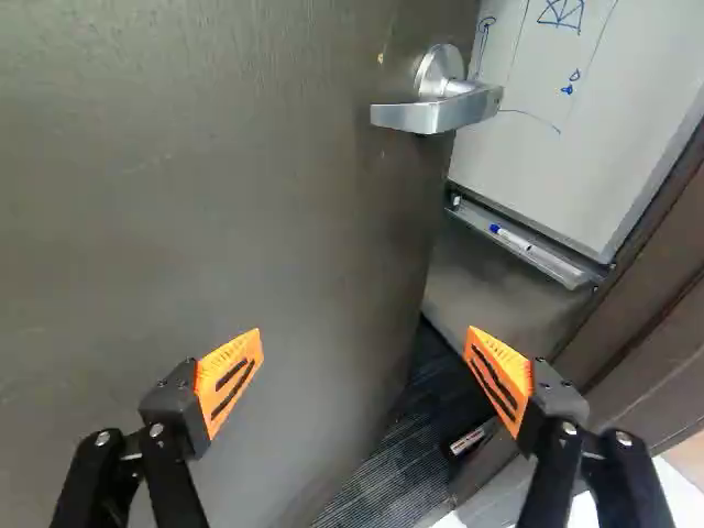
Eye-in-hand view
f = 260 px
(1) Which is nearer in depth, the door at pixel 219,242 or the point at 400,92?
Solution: That would be the door at pixel 219,242.
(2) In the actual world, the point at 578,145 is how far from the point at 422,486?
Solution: My estimate is 101.4 centimeters.
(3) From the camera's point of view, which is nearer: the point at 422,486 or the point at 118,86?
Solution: The point at 118,86 is nearer the lens.
